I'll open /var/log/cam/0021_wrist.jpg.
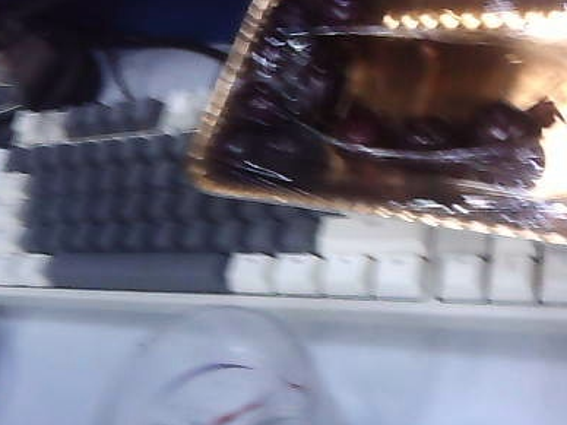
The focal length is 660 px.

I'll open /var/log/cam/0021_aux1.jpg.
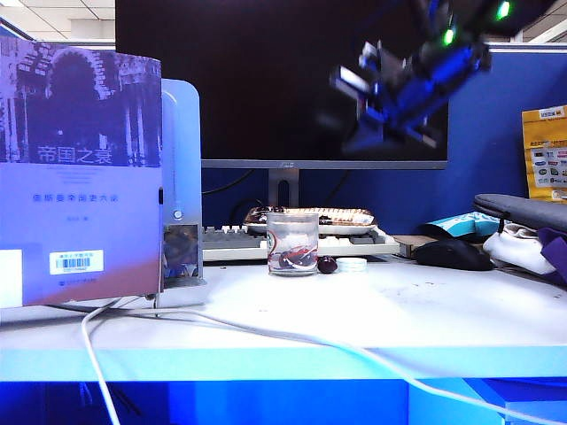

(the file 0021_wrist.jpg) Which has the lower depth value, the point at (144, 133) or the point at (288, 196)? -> point at (288, 196)
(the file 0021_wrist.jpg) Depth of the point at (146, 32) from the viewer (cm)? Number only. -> 53.0
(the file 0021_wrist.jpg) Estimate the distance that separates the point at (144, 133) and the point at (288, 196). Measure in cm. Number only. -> 13.6
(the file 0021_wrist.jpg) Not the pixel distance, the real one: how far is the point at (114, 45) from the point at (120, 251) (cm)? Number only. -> 25.5
